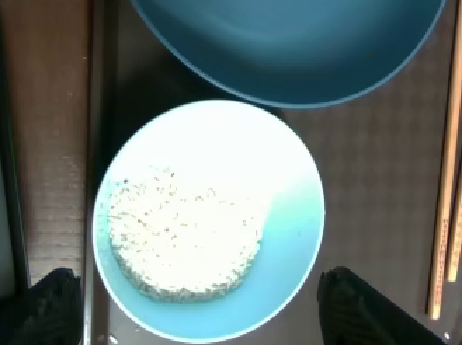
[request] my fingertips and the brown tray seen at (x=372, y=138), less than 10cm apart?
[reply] Nope.
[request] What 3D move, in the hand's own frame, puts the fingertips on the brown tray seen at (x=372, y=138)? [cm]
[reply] Right by 12cm, then down by 7cm, then forward by 20cm.
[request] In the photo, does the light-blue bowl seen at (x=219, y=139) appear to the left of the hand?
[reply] Nope.
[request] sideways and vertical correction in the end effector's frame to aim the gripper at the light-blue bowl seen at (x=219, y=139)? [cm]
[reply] Right by 1cm, then down by 5cm.
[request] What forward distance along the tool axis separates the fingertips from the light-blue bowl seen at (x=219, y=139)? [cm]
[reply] 16cm.
